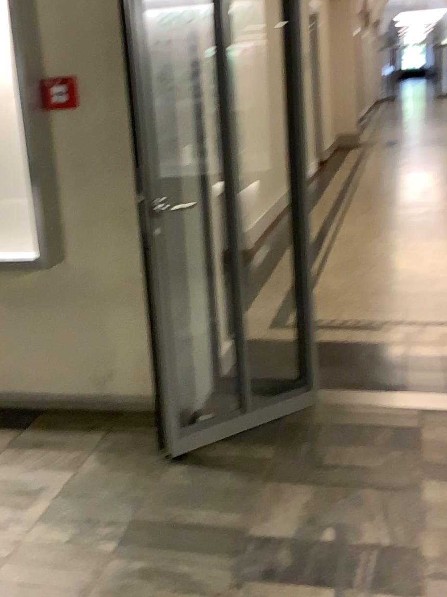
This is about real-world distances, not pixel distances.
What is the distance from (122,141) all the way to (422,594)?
2.11m

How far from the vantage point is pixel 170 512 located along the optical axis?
9.62 ft

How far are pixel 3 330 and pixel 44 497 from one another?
99 centimetres

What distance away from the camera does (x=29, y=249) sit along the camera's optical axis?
3584mm

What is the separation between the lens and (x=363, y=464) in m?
3.19

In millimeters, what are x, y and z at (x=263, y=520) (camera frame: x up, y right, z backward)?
(-774, 138, -2855)

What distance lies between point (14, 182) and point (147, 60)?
0.84 m

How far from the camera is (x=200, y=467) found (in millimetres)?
3244

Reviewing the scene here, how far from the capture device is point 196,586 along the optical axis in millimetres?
2520

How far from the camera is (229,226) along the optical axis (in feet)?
11.0

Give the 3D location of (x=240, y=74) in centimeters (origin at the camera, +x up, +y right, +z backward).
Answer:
(100, 8, -345)

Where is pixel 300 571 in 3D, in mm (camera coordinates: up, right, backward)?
(-851, 239, -2560)

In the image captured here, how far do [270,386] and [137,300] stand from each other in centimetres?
77

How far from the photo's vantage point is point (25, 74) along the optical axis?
330cm

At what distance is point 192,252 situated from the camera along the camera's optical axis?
144 inches

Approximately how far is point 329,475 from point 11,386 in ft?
5.39

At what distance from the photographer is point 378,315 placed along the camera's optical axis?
4.92 m

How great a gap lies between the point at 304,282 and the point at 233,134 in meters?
0.74
